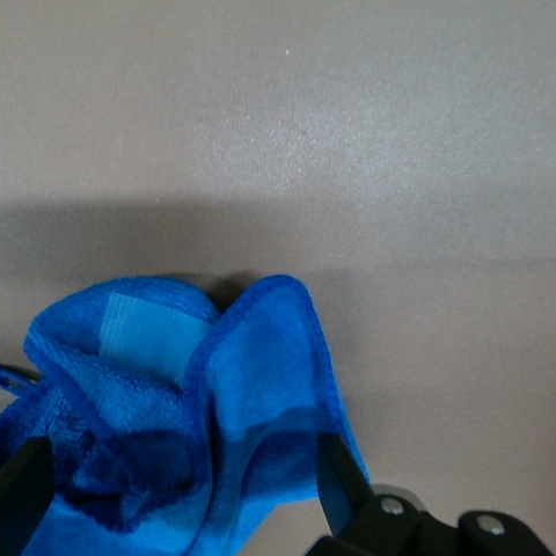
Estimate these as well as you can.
In this camera frame, the fingers aim at the soft cloth at (177, 404) once they move up.
Measured sideways from the fingers, the position of the soft cloth at (177, 404) is 0.1 cm left.
